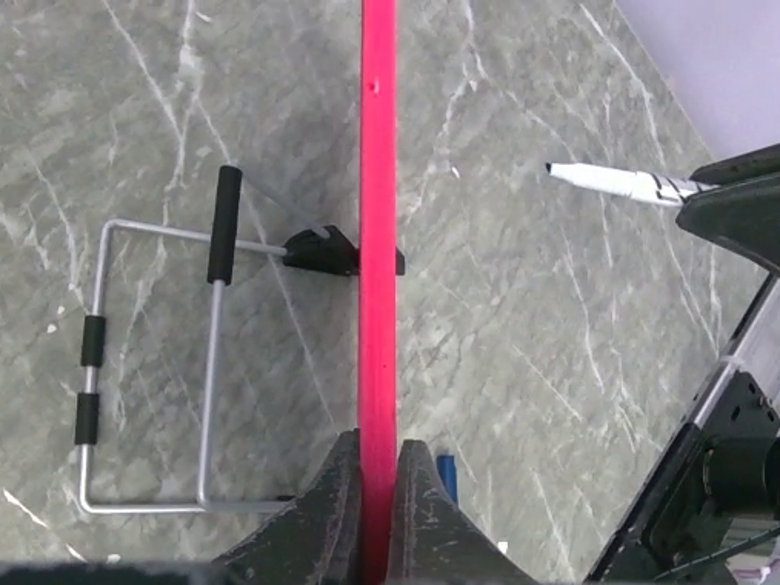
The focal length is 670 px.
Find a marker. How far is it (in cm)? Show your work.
Location: (639, 185)
Edges: (546, 168), (691, 196)
Apparent size = √((691 - 546)² + (196 - 168)²) = 148 px
Physical size ≈ 5.0 cm
Distance = focal length · physical size / apparent size = 670 · 5.0 / 148 = 22.6 cm
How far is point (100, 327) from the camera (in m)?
0.34
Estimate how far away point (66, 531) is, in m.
0.33
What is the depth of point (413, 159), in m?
0.46
